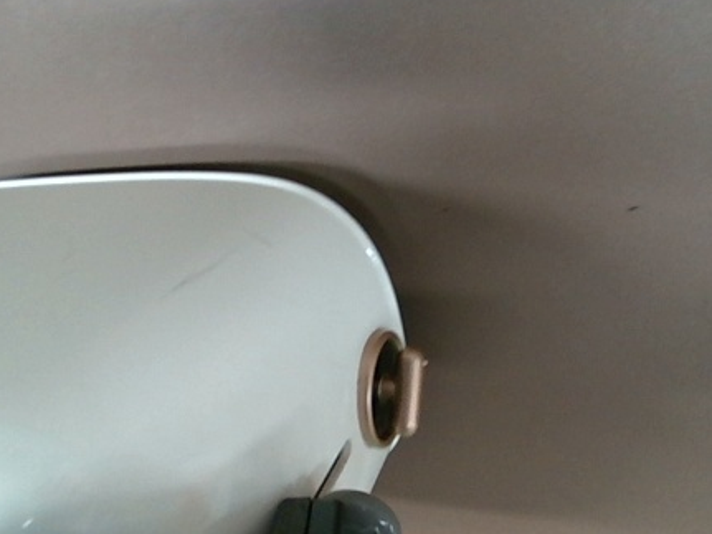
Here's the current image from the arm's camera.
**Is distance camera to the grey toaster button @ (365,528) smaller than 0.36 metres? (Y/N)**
Y

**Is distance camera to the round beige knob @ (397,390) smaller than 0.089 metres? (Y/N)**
N

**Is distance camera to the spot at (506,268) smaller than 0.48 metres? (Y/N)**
Y

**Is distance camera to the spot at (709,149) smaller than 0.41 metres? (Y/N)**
Y

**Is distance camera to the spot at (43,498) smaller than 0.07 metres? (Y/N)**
N

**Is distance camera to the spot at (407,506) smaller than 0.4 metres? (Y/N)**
Y

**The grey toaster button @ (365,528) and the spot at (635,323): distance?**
0.125 metres

